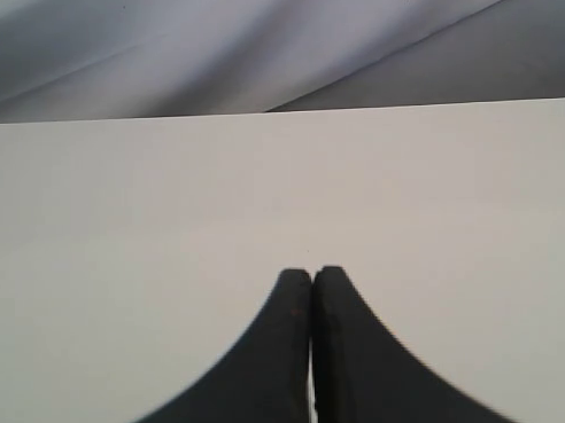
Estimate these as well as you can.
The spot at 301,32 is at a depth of 885 millimetres.
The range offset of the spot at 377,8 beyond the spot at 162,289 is 433 millimetres.
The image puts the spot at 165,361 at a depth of 373 millimetres.
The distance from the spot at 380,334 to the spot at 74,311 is 373 millimetres.
